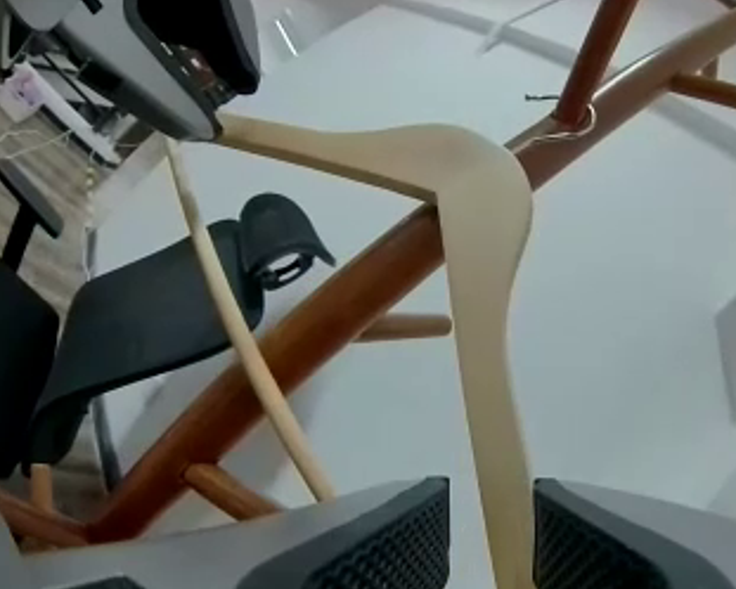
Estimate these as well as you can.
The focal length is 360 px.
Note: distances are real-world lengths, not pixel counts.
Question: Please compute the straight-line distance between point (531, 109) and point (415, 86).
Answer: ~46.8 centimetres.

Question: Tell me which of point (571, 46) and point (415, 86) is more distant from the lens.
Answer: Point (415, 86).

Question: Distance of point (732, 356) from the lens?
Answer: ~42.3 centimetres.

Question: depth from camera for point (261, 486)
Answer: ~80.7 centimetres.

Question: Which has the lower depth value, point (285, 474) or point (651, 344)?
Answer: Point (651, 344).

Question: For this image, determine the depth of point (531, 109).
Answer: ~94.3 centimetres.

Question: distance between point (571, 46) and point (732, 356)?
Answer: ~111.6 centimetres.

